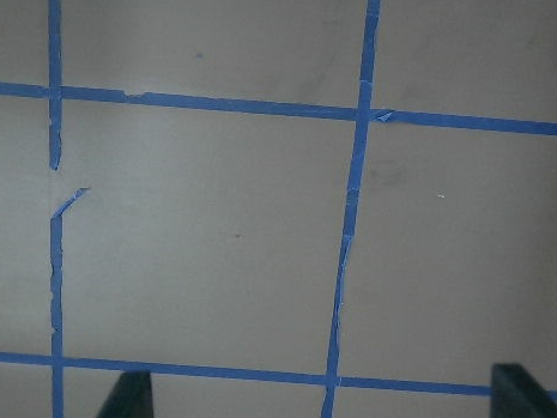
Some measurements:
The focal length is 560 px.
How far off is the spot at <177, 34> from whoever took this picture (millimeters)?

Measured from the camera, the spot at <177, 34> is 420 mm away.

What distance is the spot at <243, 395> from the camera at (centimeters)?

In camera coordinates, the spot at <243, 395> has a depth of 50.9 cm.

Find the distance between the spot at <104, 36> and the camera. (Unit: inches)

The range from the camera to the spot at <104, 36> is 16.6 in.

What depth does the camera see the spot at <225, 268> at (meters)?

In this image, the depth of the spot at <225, 268> is roughly 0.475 m.

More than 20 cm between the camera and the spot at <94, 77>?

yes

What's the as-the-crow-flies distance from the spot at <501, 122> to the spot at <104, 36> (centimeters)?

The estimated distance from the spot at <104, 36> to the spot at <501, 122> is 31.8 cm.

